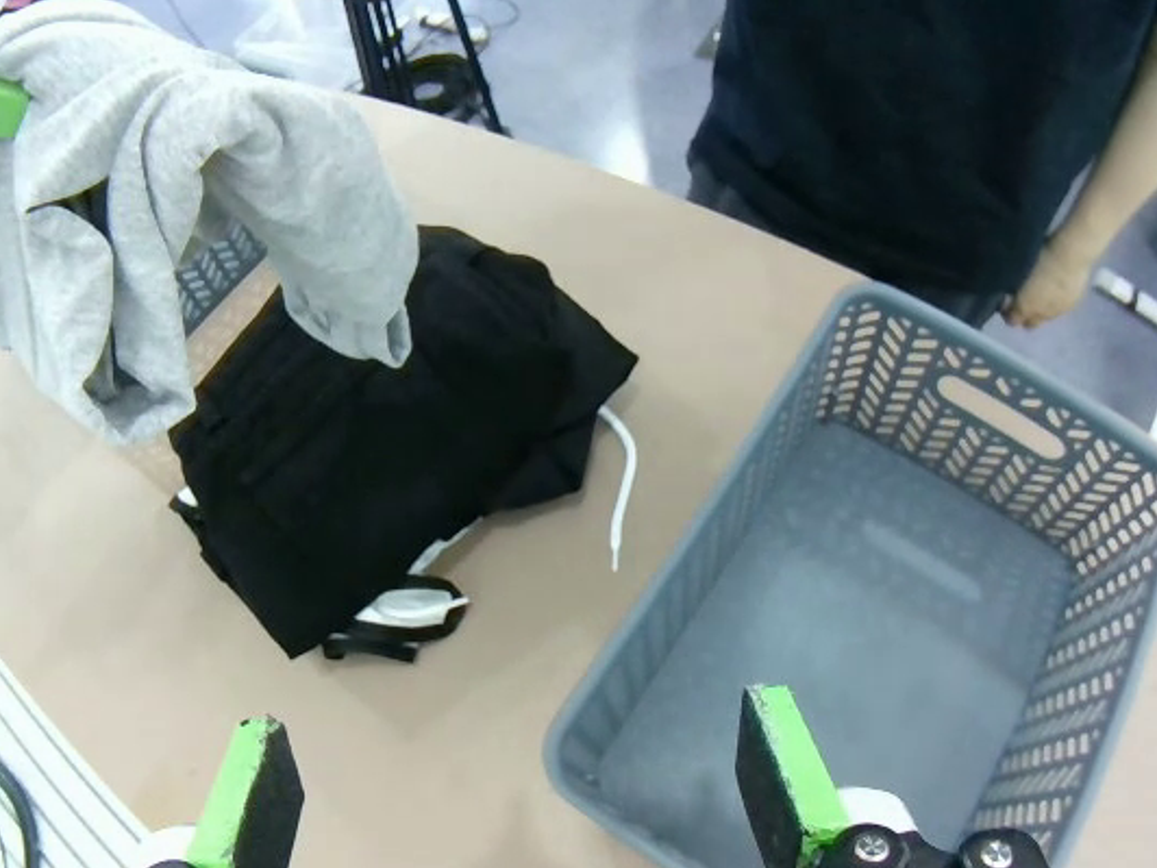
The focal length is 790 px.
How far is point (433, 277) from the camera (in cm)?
44.0
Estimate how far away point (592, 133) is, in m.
1.896
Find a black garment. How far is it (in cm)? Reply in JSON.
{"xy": [331, 464], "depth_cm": 43.0}
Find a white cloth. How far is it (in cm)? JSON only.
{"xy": [196, 142], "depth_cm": 19.3}
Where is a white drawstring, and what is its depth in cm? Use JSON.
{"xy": [607, 416], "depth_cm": 50.9}
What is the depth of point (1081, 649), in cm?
36.2
